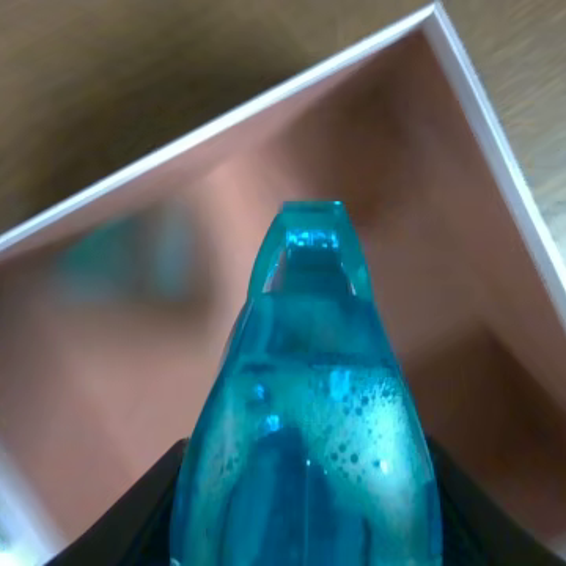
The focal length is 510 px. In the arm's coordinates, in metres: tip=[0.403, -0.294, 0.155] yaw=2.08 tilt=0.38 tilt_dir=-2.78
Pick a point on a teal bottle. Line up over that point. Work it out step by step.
Teal bottle: pixel (305, 488)
Where the gripper would land: (305, 464)
Error right in the picture ≈ -0.001 m
Error up in the picture ≈ 0.010 m, ignoring height (the point only appears below the landing spot because of the viewpoint)
Picture right, in the arm's axes = (cos(yaw), sin(yaw)) = (cos(2.08), sin(2.08)) = (-0.487, 0.873)
Picture up, in the arm's axes = (-sin(yaw), cos(yaw)) = (-0.873, -0.487)
Move = error right · picture right + error up · picture up = -0.001 · (-0.487, 0.873) + 0.010 · (-0.873, -0.487) = (-0.008, -0.006) m
New position = tip + move = (0.403, -0.294) + (-0.008, -0.006) = (0.395, -0.300) m
Distance to move = √((-0.008)² + (-0.006)²) = 0.010 m
Lined up before moving (within 0.02 m)? 0.010 < 0.02, so yes
